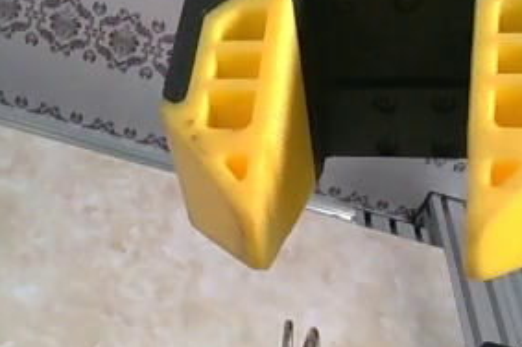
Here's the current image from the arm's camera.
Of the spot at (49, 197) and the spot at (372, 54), the spot at (49, 197) is lower.
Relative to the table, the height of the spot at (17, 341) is 0 inches.
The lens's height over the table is 18 inches.
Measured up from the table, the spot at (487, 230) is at 15 inches.
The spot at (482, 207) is 15 inches above the table.
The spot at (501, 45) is 16 inches above the table.
